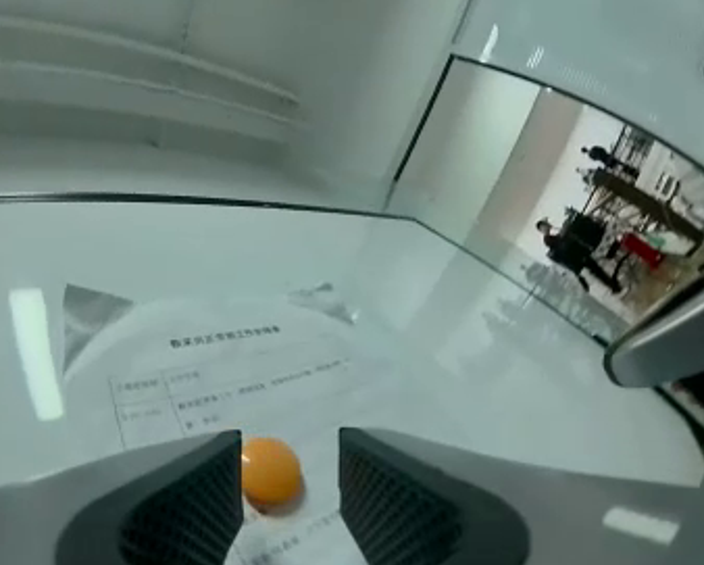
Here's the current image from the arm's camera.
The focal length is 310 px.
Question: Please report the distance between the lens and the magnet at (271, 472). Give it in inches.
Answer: 4.9 in

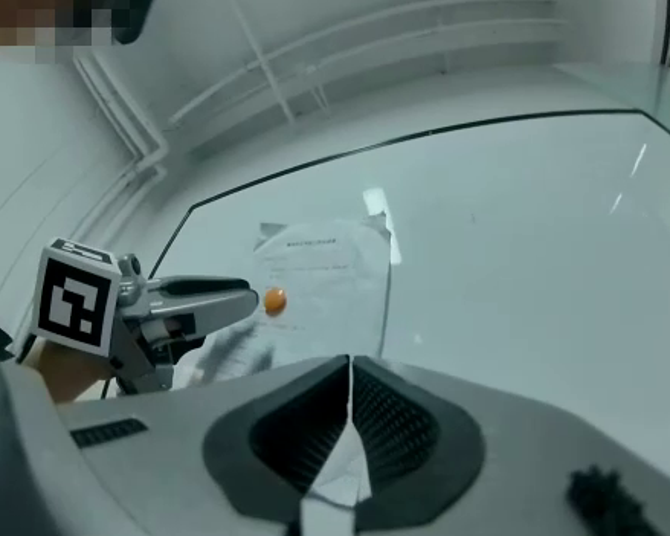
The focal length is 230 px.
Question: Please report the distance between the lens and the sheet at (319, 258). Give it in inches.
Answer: 11.5 in

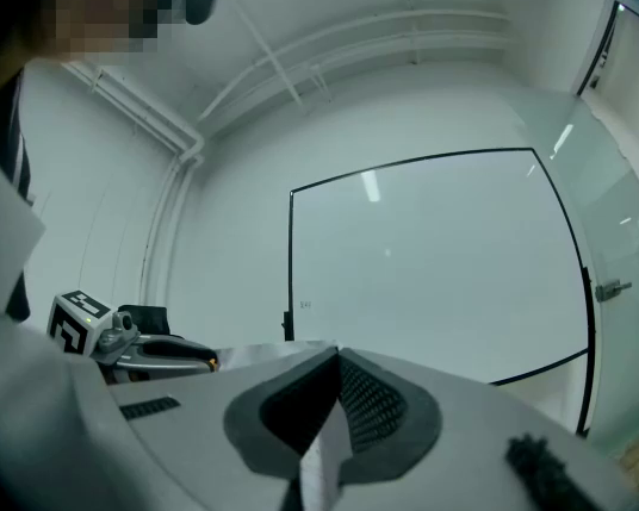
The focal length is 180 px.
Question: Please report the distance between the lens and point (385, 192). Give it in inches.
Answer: 25.8 in

